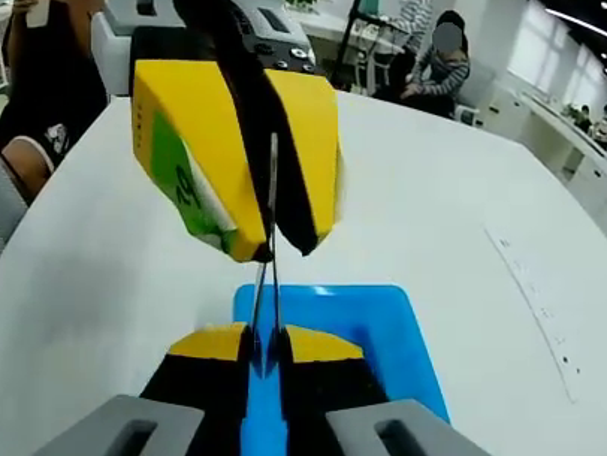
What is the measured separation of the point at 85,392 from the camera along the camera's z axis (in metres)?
0.147

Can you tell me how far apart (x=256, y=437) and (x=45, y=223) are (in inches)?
9.95

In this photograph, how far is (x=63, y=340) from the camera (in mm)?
164

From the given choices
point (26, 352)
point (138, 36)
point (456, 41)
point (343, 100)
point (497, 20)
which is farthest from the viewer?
point (497, 20)

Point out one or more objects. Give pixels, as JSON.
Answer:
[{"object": "thin metal tweezers", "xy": [275, 271]}]

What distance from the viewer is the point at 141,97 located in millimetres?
60

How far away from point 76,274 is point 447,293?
1.132ft

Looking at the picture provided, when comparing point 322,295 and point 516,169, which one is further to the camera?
point 516,169

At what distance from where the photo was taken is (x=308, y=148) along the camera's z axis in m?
0.068

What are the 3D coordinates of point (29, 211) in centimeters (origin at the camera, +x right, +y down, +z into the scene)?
(-26.3, -0.5, 22.0)

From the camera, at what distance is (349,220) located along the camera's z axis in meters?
0.348

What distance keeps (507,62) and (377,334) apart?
4.648 meters

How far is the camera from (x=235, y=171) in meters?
0.058

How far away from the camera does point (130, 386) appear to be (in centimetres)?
16.4

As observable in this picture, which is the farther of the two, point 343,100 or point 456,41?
point 456,41

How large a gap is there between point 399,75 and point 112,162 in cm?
227.1

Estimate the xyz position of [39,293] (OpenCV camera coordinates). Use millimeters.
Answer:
(-199, 60, 177)

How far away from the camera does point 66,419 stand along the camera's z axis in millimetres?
128
